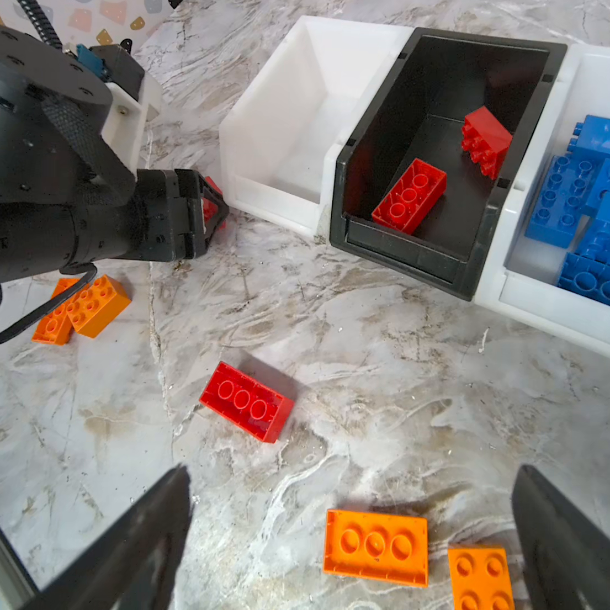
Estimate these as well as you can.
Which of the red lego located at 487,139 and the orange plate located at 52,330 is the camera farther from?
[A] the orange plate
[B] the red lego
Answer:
A
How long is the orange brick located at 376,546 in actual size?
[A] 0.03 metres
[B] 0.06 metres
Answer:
B
